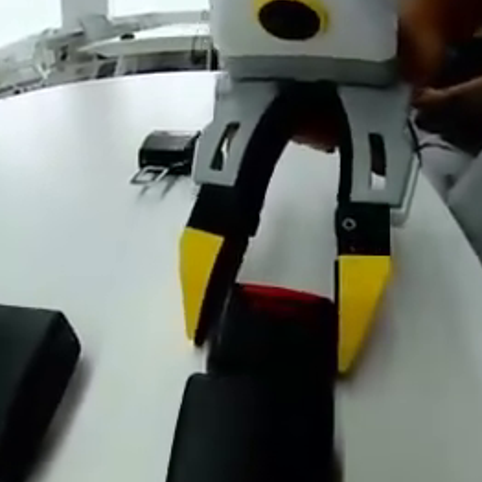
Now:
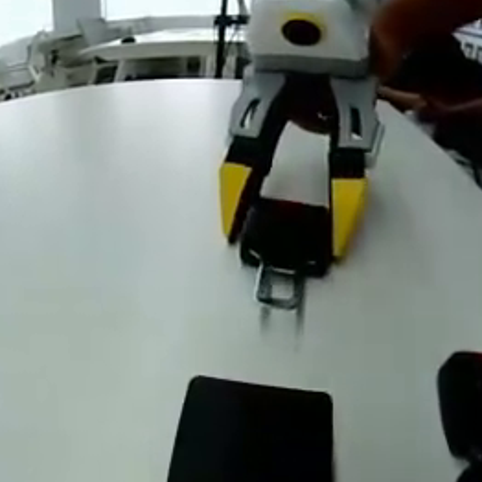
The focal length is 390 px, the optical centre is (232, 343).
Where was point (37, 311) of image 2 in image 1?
out of view
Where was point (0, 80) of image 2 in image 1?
[8, 76]
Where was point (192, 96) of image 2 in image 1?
[147, 87]
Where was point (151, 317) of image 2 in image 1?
[15, 264]
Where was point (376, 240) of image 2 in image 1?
hidden
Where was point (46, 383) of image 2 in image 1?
out of view
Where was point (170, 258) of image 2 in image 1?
[48, 220]
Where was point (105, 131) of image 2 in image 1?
[54, 123]
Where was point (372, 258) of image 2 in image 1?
hidden
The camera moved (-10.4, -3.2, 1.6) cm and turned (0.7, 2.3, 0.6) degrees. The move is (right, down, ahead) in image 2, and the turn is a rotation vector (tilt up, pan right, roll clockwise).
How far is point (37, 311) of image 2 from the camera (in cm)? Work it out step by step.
Match in image 1: out of view, so can't triangulate
Depth ≈ 19.0 cm
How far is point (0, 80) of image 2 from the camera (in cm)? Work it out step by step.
Match in image 1: (8, 76)
Lens distortion: too large to triangulate
Depth ≈ 320.4 cm
